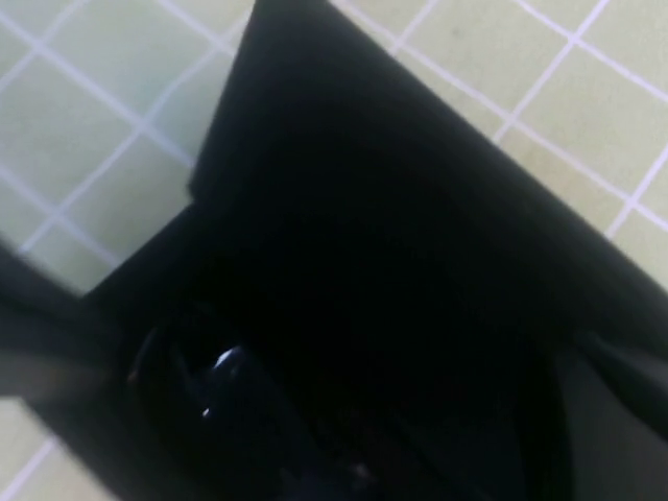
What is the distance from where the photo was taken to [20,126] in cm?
23.7

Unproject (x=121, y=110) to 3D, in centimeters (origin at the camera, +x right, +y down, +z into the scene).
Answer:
(-7.8, -5.7, 23.8)

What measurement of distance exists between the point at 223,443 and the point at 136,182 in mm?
102

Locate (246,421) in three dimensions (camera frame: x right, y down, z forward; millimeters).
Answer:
(-25, 46, 184)

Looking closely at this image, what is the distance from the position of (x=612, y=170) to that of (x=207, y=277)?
0.481 ft

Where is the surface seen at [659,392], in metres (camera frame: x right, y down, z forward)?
(0.047, 0.018, 0.091)

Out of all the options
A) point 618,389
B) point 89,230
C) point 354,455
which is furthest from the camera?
point 89,230

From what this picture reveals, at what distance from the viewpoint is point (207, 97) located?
0.781ft

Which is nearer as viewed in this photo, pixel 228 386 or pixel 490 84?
pixel 228 386

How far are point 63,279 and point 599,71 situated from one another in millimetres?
208

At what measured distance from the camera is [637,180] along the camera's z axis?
0.227 metres

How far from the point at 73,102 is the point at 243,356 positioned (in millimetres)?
123

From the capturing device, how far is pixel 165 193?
0.749ft

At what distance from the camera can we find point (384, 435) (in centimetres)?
18.3

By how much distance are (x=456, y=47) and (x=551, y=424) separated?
17.7cm

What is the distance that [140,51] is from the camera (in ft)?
0.801

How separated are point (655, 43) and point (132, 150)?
200 mm

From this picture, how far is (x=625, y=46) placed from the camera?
0.241m

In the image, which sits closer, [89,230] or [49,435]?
[49,435]

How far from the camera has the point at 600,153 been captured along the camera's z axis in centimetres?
22.9

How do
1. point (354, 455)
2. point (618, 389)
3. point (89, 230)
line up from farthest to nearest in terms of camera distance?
point (89, 230) > point (354, 455) > point (618, 389)

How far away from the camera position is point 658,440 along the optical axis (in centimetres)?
7.9

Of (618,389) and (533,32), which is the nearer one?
(618,389)
